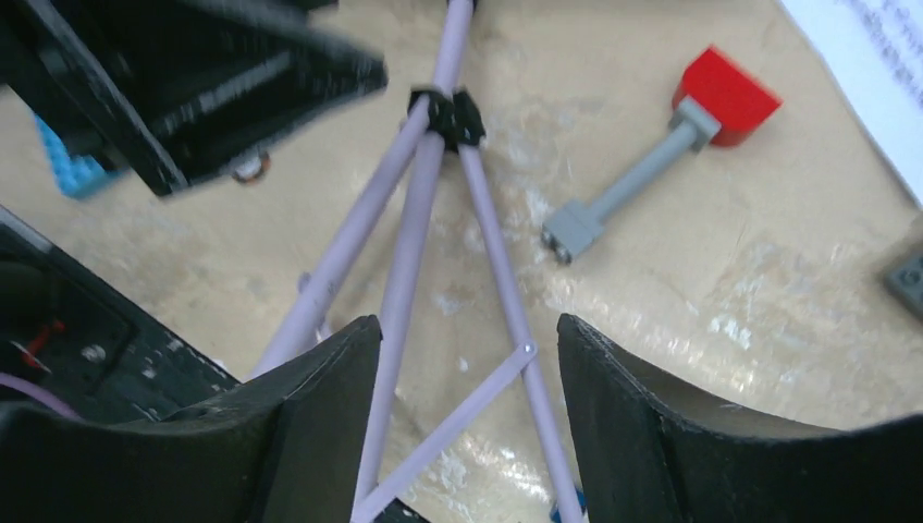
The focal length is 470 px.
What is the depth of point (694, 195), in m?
0.344
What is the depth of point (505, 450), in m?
0.337
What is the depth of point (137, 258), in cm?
41.5
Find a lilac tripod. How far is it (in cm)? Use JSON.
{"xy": [296, 337], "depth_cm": 20.6}
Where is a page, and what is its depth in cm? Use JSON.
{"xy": [863, 33], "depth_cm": 34.1}
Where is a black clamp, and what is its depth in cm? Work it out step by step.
Pixel: (456, 122)
Endpoints: (426, 88), (478, 143)
Size in pixels = sqrt((478 - 426)^2 + (143 - 88)^2) = 76 px
Real size: about 4.9 cm
Distance = focal length * real size / size in pixels = 470 * 4.9 / 76 = 30.3 cm
